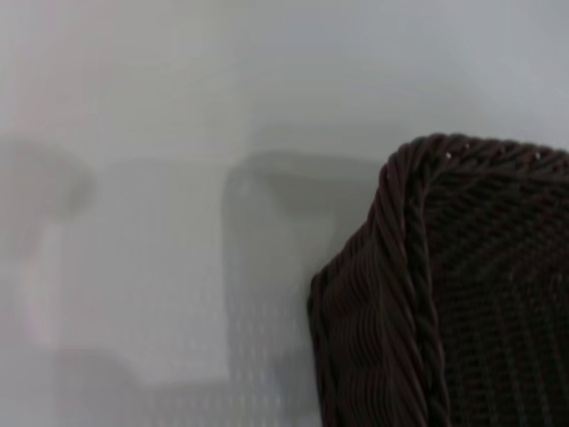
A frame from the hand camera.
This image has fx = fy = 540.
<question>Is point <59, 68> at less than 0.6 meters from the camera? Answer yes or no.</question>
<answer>Yes.</answer>
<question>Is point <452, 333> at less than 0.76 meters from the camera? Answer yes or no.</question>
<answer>Yes.</answer>
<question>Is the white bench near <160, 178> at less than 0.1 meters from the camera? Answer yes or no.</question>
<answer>No.</answer>
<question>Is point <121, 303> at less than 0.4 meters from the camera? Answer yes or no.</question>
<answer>Yes.</answer>
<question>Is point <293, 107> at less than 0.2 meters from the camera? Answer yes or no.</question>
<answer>No.</answer>
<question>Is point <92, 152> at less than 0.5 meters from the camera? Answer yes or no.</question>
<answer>Yes.</answer>
